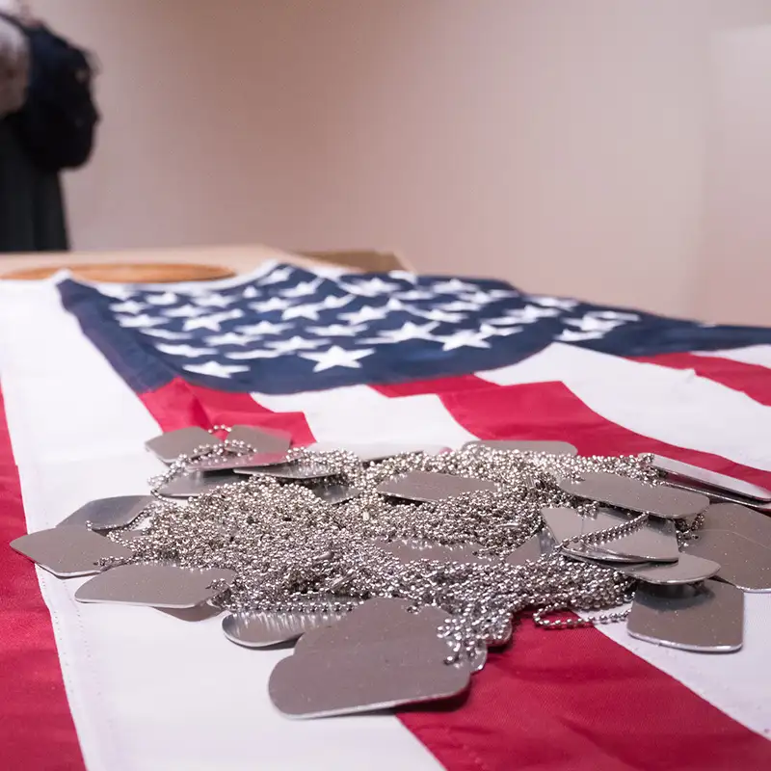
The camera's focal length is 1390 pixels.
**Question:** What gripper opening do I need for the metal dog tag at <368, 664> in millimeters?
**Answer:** roughly 25 mm

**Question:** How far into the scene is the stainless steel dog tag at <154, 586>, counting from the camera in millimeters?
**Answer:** roughly 376 mm

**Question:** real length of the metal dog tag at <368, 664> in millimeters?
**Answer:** roughly 52 mm

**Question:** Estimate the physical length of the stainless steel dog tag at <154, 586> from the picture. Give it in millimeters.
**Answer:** roughly 43 mm

